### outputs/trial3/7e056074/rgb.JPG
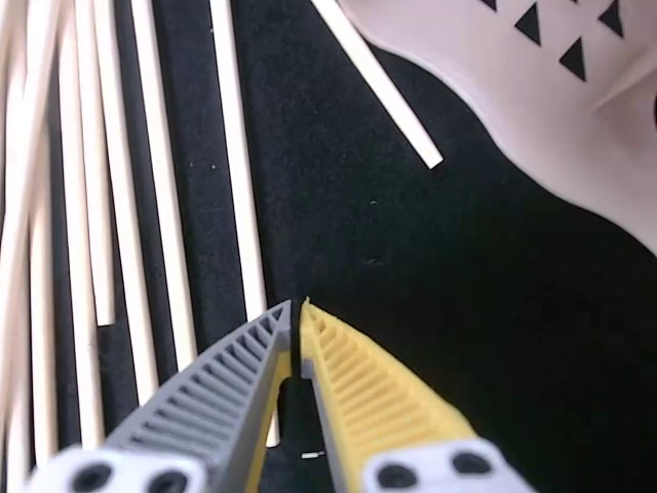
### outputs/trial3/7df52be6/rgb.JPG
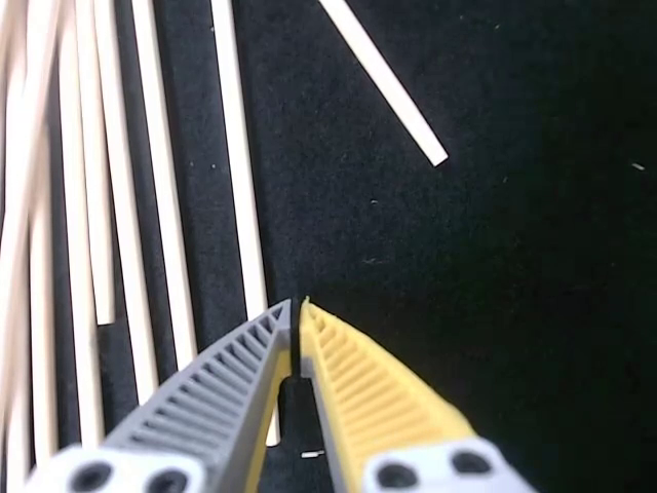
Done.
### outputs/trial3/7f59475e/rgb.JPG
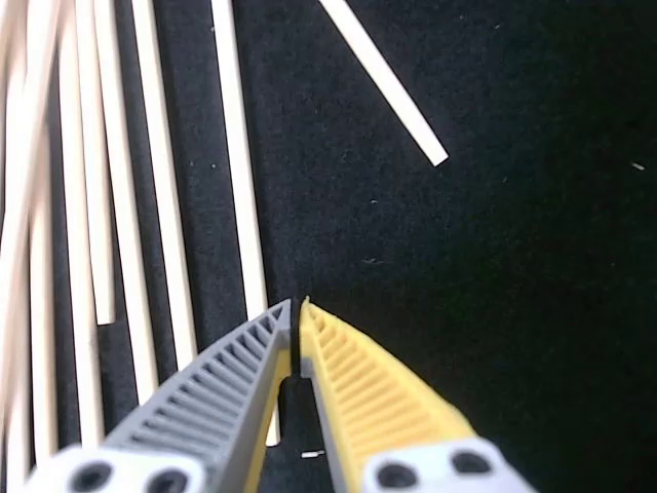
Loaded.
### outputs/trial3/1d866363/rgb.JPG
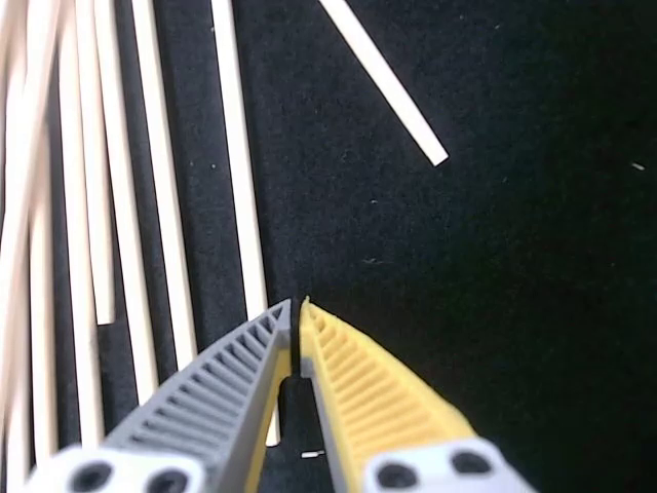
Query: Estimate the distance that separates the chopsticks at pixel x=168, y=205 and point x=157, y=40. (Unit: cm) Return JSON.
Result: {"answer_cm": 5}
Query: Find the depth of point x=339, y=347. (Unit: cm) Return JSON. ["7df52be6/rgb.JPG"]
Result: {"answer_cm": 11}
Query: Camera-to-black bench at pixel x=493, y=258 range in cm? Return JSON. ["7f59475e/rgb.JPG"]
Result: {"answer_cm": 14}
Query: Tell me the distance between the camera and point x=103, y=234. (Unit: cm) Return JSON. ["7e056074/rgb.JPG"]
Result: {"answer_cm": 15}
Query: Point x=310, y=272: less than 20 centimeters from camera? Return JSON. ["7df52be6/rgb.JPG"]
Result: {"answer": true}
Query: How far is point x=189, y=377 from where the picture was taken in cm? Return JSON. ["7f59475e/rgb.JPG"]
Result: {"answer_cm": 10}
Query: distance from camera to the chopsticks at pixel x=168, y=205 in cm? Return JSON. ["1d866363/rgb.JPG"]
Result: {"answer_cm": 15}
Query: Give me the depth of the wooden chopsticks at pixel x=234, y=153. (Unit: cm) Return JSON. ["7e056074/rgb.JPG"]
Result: {"answer_cm": 14}
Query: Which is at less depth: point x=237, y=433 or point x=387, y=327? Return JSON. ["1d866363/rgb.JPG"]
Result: {"answer": "point x=237, y=433"}
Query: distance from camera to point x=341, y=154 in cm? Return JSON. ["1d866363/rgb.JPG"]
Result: {"answer_cm": 14}
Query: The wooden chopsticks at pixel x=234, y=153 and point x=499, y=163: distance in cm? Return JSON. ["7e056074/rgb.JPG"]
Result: {"answer_cm": 8}
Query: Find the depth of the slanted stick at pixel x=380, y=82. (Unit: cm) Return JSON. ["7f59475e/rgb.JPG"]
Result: {"answer_cm": 14}
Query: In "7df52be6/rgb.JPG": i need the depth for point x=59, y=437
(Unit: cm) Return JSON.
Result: {"answer_cm": 15}
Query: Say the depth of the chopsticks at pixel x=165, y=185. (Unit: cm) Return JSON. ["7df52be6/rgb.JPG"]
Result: {"answer_cm": 15}
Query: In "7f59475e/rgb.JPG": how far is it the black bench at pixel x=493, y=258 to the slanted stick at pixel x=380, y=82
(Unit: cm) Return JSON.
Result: {"answer_cm": 6}
